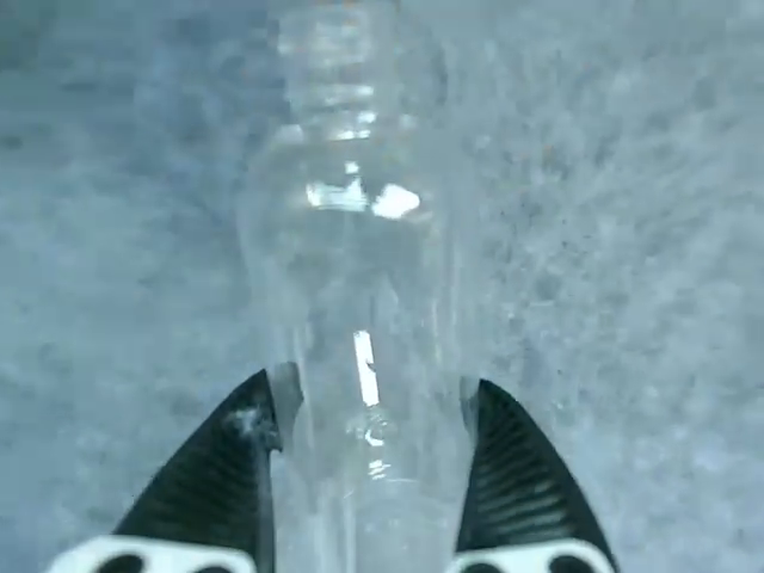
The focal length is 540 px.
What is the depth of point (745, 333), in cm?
15.8
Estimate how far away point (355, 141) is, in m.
0.135
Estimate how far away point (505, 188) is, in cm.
14.5
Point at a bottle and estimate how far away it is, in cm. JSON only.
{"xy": [353, 208], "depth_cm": 14.0}
